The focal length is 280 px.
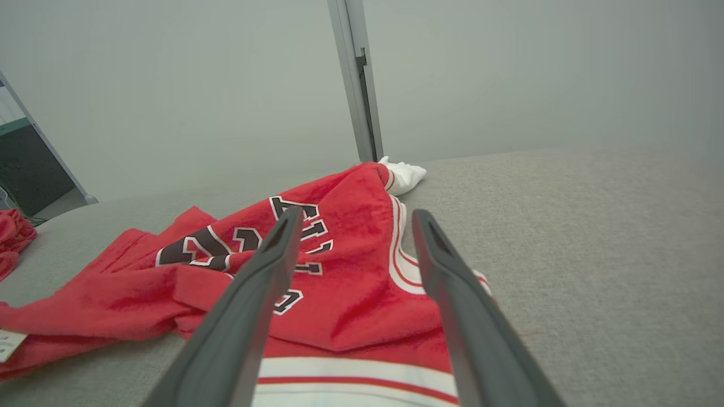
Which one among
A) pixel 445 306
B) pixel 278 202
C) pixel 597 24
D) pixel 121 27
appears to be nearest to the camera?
pixel 445 306

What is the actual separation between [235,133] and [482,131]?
61.5cm

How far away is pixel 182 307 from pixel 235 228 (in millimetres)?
70

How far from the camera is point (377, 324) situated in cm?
16.1

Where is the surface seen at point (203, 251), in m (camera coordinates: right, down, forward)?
(-0.130, 0.042, 0.225)

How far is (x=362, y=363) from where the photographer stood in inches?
6.12

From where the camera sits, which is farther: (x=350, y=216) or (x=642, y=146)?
(x=642, y=146)

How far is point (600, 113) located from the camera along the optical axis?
57.0cm

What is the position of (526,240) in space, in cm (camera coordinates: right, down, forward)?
(13.4, 3.2, 22.2)

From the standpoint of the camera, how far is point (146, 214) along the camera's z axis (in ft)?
1.343

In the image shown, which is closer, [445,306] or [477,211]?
[445,306]

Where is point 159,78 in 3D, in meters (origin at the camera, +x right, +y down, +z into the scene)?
(-0.502, -0.303, 0.669)

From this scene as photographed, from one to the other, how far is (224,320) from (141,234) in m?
0.281

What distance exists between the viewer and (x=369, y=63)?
58.9 centimetres

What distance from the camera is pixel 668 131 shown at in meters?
0.564

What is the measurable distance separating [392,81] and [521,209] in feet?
1.458

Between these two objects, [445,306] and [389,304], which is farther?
[389,304]

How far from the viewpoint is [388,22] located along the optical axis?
54.2 centimetres

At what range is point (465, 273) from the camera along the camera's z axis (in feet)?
0.253

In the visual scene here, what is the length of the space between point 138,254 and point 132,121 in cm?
71.4

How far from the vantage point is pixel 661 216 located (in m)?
0.221

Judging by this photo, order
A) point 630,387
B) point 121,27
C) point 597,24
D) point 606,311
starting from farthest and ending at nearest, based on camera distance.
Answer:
point 121,27
point 597,24
point 606,311
point 630,387

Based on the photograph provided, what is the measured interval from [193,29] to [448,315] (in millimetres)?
776
